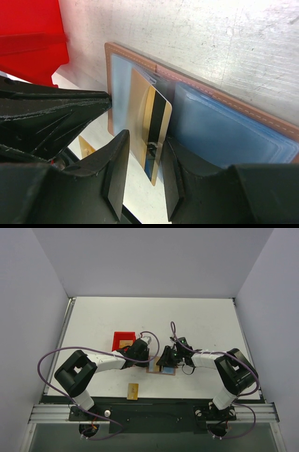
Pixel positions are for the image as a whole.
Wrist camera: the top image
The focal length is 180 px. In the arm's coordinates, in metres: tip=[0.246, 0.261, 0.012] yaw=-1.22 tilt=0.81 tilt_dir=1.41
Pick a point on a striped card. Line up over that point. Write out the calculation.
Striped card: pixel (150, 128)
Going straight down, the gripper lands at: (144, 134)
Error right in the picture ≈ 0.011 m
Error up in the picture ≈ 0.014 m
Picture right, in the arm's axes = (cos(yaw), sin(yaw)) = (cos(-1.22), sin(-1.22)) = (0.344, -0.939)
Picture up, in the arm's axes = (-sin(yaw), cos(yaw)) = (0.939, 0.344)
Move = error right × picture right + error up × picture up = 0.011 × (0.344, -0.939) + 0.014 × (0.939, 0.344) = (0.017, -0.006) m
Goal = tip + move = (0.246, 0.261) + (0.017, -0.006) = (0.263, 0.255) m
Length of the move = √(0.017² + (-0.006)²) = 0.018 m
Lined up to begin with (within 0.02 m)? 0.018 < 0.02, so yes
